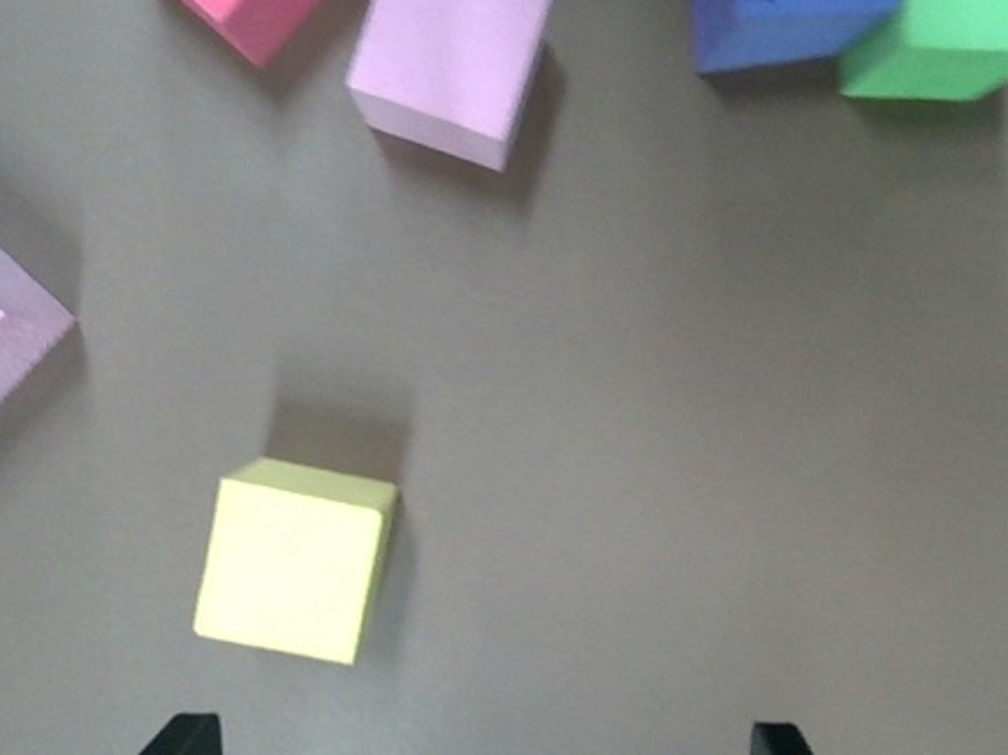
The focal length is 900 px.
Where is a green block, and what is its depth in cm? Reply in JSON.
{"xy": [979, 19], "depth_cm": 33.5}
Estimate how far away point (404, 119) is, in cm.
34.5
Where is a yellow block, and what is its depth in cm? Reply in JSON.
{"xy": [297, 545], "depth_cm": 33.2}
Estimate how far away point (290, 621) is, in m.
0.334
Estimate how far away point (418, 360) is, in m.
0.392
